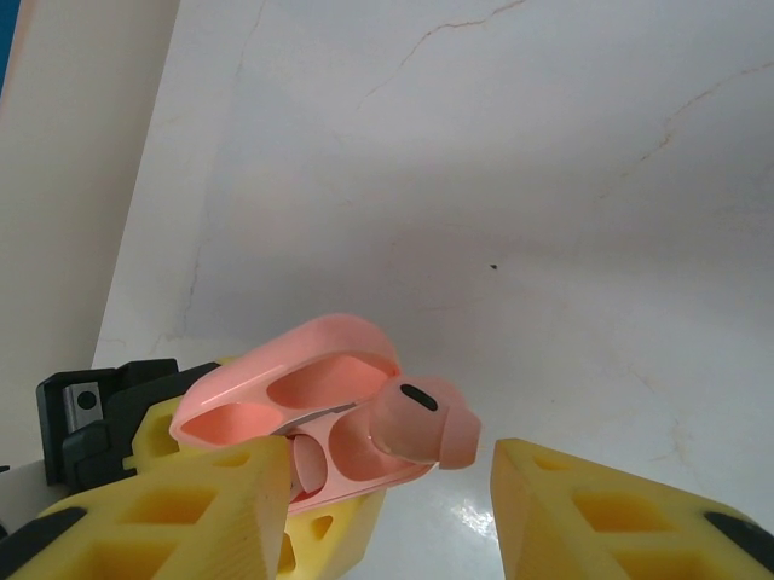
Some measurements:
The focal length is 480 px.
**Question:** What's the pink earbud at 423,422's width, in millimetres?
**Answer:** 23

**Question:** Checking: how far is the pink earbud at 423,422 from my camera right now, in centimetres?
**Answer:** 9.7

